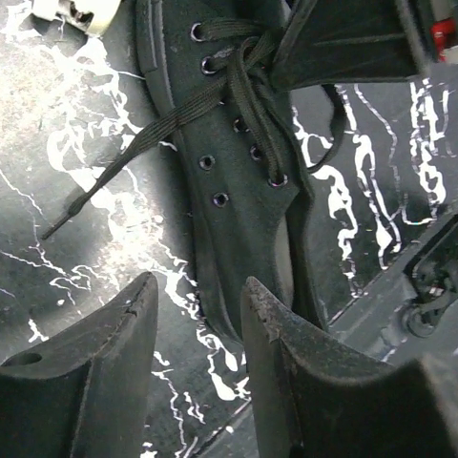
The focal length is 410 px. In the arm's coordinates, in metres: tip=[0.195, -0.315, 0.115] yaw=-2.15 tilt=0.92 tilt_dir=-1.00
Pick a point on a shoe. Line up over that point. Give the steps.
Shoe: pixel (207, 40)
Spot straight below the gripper: (117, 254)
Gap right in the image ~ 0.032 m
Gap up in the image ~ 0.108 m
Image right, in the arm's axes = (cos(yaw), sin(yaw)) = (cos(-2.15), sin(-2.15)) = (-0.547, -0.837)
Image up, in the arm's axes = (-sin(yaw), cos(yaw)) = (0.837, -0.547)
Move = gap right * image right + gap up * image up = 0.032 * (-0.547, -0.837) + 0.108 * (0.837, -0.547) = (0.073, -0.086) m
Target = tip + move = (0.195, -0.315) + (0.073, -0.086) = (0.268, -0.401) m
Distance to move = sqrt(0.073**2 + (-0.086)**2) = 0.113 m
Lined up already (within 0.02 m)? 0.113 >= 0.02, so no
